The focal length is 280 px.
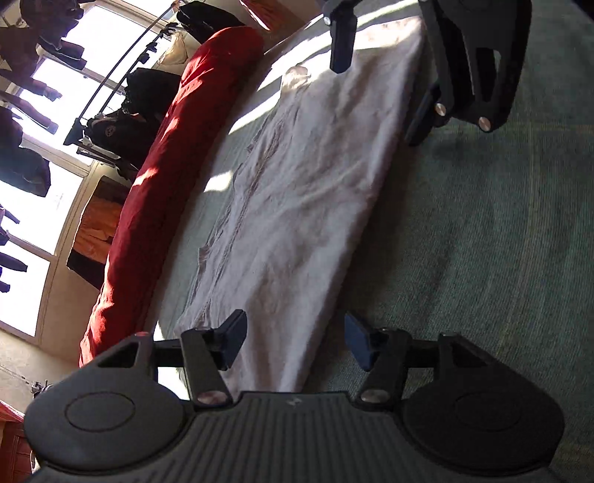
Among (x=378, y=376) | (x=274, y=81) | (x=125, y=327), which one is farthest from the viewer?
(x=125, y=327)

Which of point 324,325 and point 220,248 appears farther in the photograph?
point 220,248

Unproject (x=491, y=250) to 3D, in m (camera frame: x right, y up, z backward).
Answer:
(0.102, 0.000, -0.117)

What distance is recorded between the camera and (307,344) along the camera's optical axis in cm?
17.8

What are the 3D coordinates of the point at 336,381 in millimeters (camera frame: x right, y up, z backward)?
(27, -81, -158)

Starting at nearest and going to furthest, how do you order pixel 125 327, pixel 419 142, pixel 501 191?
pixel 501 191 → pixel 419 142 → pixel 125 327

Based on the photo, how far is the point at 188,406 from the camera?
5.8 centimetres

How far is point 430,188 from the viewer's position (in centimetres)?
15.9

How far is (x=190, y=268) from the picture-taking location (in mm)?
446

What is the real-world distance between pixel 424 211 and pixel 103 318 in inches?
31.73

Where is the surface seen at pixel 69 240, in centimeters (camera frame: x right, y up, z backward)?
(-181.4, 7.1, -171.5)

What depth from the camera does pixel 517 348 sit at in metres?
0.089

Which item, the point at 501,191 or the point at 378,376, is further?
the point at 501,191

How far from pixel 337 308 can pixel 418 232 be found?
0.073 meters

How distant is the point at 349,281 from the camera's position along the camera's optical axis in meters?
0.183

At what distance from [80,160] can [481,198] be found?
2609 millimetres

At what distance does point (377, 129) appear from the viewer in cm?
20.9

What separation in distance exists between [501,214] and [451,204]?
33 mm

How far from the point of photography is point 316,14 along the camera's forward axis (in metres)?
1.304

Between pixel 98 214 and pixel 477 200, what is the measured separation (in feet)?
5.970

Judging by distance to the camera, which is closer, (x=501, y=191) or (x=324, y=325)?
(x=501, y=191)

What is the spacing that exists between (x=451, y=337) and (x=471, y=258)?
59mm

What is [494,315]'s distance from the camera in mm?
104
